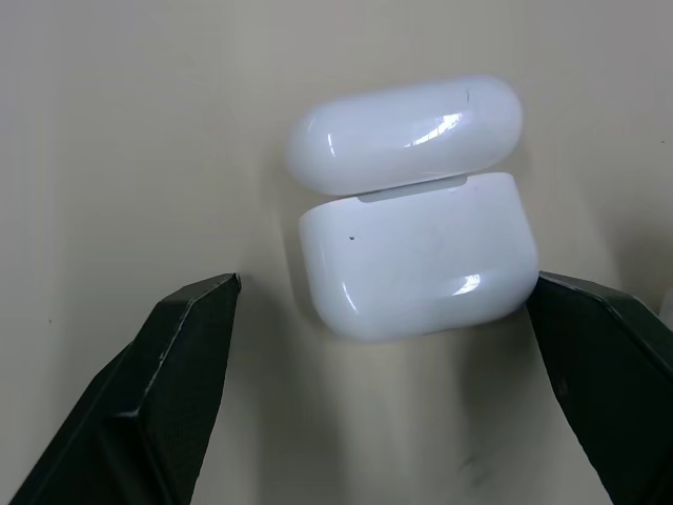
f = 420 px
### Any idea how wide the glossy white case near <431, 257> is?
Just about 0.030 metres.

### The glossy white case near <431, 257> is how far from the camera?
About 0.083 metres from the camera.

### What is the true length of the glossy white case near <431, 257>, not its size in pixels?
It's about 0.047 metres long.

